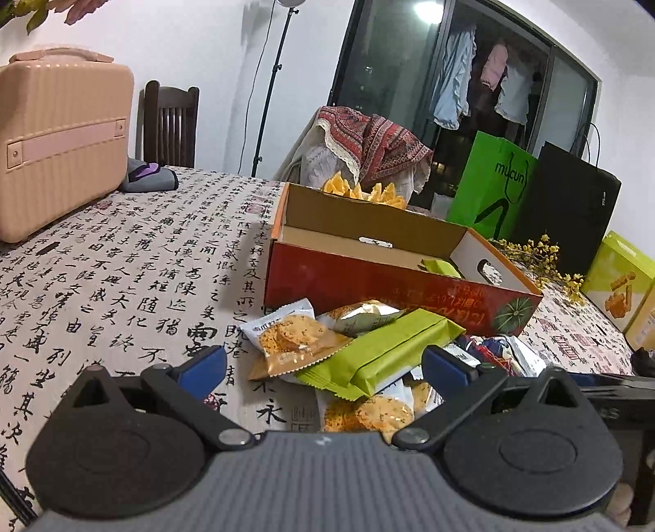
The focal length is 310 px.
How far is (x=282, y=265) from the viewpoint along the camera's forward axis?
0.267m

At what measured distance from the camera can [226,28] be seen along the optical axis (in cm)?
108.2

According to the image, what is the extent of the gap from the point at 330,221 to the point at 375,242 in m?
0.085

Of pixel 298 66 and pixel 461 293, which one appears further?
pixel 298 66

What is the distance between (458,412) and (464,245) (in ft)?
1.601

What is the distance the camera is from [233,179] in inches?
26.53

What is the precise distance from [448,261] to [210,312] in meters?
0.424

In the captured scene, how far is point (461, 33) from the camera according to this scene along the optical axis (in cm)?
192.9

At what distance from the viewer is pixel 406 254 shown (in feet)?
1.655

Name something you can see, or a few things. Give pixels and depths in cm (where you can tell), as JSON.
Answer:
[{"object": "suitcase", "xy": [61, 135]}, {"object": "green packet", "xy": [380, 352], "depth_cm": 19.9}]

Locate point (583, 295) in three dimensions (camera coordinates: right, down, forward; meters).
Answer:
(0.700, 0.061, 0.609)

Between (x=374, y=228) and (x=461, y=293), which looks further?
(x=374, y=228)

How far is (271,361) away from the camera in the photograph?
194mm

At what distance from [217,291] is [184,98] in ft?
3.263

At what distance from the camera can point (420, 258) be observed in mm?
505

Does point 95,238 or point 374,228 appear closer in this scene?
point 95,238

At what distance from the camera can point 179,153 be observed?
99.0 centimetres

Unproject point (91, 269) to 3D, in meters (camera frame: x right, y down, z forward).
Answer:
(-0.253, -0.004, 0.262)
